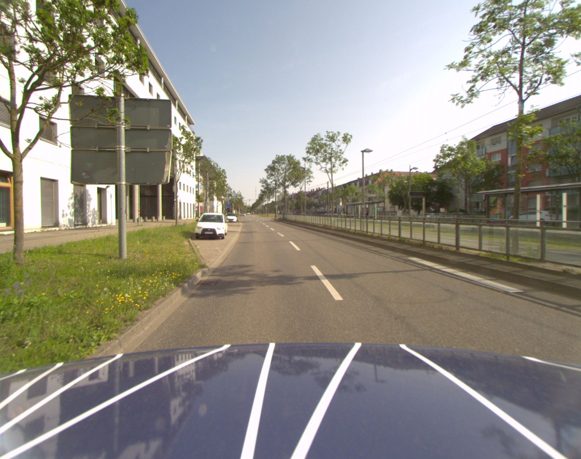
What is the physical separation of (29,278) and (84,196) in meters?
16.0

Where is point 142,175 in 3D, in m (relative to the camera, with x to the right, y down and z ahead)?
(-4.33, -1.57, 7.03)

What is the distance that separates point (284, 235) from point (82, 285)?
522 inches

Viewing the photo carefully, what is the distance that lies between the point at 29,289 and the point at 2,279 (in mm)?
737

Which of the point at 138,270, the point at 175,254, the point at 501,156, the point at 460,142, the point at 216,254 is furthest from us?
the point at 501,156

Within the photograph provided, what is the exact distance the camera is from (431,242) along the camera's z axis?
10702 mm

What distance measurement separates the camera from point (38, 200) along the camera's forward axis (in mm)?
13085

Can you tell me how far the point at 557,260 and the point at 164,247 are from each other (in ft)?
40.7

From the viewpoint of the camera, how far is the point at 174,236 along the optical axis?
13839 millimetres

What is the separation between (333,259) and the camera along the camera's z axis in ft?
29.1

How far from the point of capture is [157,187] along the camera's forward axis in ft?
22.9

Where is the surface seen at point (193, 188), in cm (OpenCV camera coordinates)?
(-2093, -881, 5221)

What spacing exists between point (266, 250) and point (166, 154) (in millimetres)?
5819

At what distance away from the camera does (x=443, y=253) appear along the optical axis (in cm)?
814

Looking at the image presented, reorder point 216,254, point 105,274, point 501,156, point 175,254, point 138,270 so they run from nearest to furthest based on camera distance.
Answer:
point 105,274 < point 138,270 < point 175,254 < point 216,254 < point 501,156

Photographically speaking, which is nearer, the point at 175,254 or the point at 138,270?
the point at 138,270

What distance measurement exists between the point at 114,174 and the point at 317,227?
16.9m

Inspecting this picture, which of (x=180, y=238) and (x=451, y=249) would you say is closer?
(x=451, y=249)

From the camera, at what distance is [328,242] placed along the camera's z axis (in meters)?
13.1

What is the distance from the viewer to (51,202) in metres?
14.4

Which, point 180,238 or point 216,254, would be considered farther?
point 180,238

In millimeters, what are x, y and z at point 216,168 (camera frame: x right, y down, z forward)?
(-8792, -7147, 28903)

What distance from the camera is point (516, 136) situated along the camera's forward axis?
21.4 feet
